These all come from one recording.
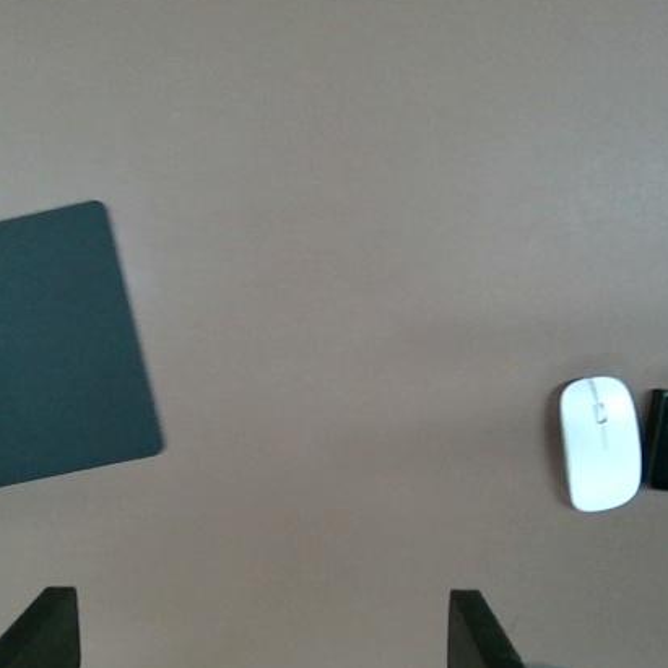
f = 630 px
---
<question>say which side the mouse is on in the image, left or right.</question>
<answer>right</answer>
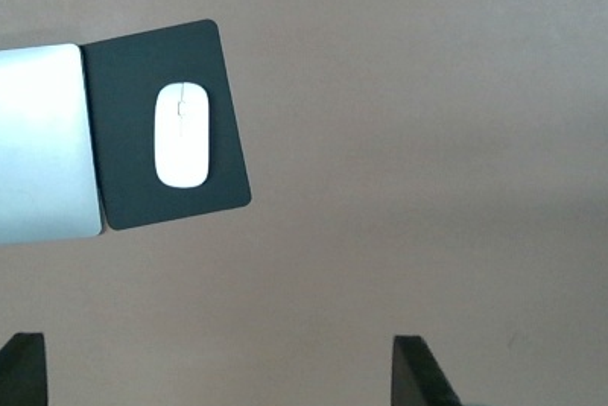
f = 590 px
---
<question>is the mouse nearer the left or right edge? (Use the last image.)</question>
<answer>left</answer>
